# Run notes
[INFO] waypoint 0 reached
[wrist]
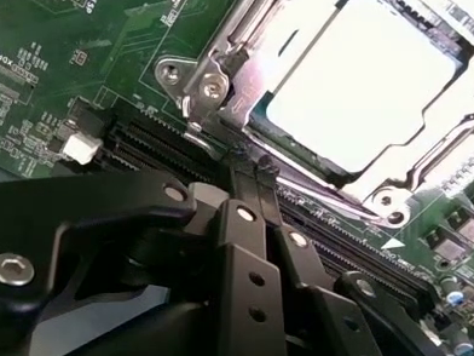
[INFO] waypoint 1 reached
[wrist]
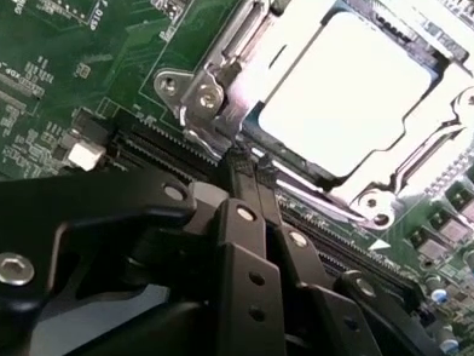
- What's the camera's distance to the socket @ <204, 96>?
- Approximately 0.154 meters
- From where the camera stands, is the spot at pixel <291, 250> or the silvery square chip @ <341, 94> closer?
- The spot at pixel <291, 250>
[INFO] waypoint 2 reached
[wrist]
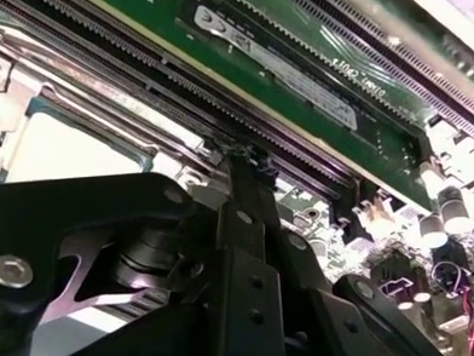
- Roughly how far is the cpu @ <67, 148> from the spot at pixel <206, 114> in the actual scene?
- Approximately 0.047 meters
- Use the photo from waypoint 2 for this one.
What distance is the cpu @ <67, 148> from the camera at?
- Approximately 0.152 meters
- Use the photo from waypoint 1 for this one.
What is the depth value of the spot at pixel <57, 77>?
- Approximately 0.155 meters
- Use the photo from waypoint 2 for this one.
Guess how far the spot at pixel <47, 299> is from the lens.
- Approximately 0.070 meters
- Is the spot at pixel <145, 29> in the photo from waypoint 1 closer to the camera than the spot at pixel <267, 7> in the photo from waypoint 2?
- No
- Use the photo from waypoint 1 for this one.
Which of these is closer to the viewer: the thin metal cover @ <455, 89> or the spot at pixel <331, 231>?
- The thin metal cover @ <455, 89>
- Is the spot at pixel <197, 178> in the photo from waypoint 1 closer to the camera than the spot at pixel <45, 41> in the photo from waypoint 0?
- No
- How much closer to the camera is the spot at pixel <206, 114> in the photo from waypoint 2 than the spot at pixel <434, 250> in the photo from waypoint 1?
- 0.041 meters
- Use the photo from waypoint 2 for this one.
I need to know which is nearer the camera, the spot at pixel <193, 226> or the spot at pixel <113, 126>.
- The spot at pixel <193, 226>
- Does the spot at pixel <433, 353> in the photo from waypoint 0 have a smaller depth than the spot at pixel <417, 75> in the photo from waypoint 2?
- Yes
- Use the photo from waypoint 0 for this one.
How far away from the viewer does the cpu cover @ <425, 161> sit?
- Approximately 0.158 meters
